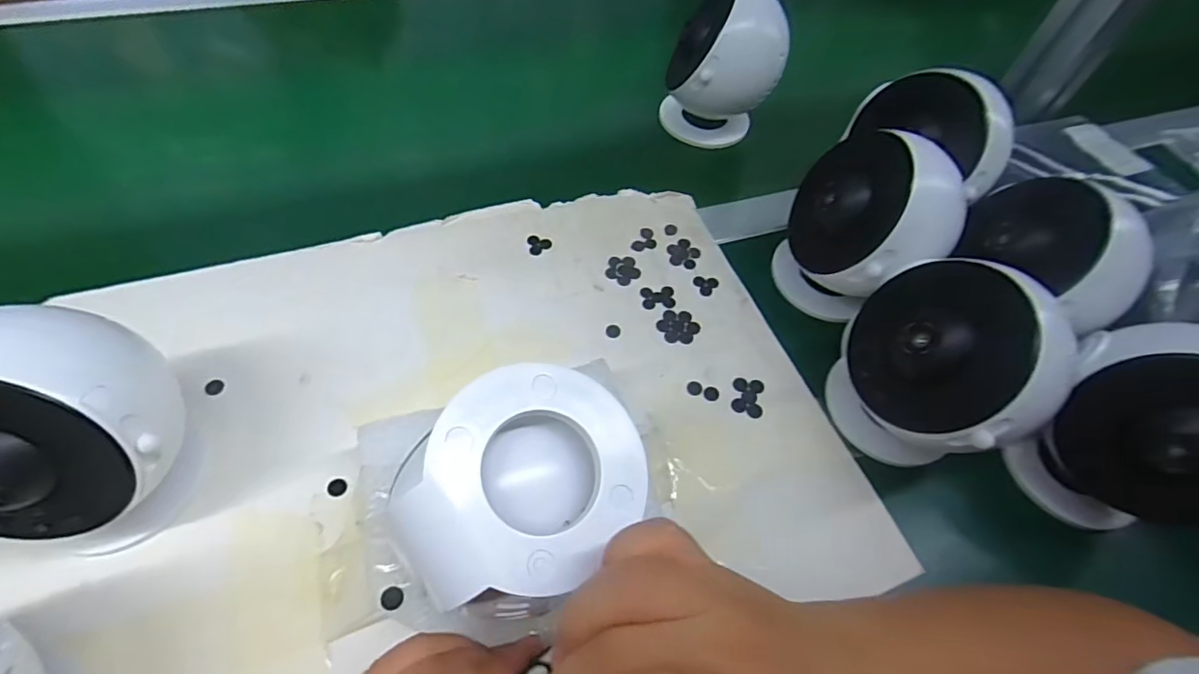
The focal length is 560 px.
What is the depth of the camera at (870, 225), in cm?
38.2
